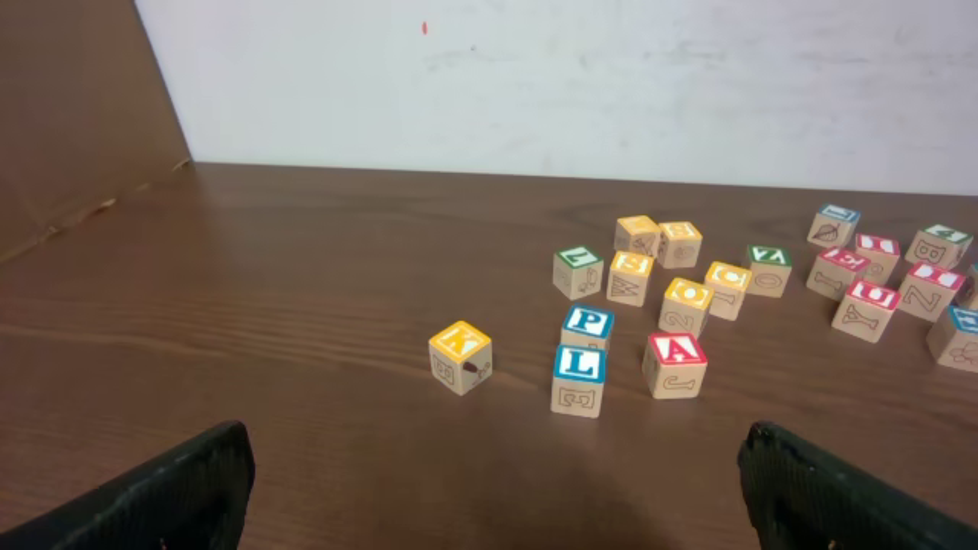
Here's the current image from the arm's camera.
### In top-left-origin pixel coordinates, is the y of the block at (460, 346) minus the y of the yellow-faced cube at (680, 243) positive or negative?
positive

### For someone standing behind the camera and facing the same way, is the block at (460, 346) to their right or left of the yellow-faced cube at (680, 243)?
left

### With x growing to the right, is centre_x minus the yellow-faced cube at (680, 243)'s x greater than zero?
no

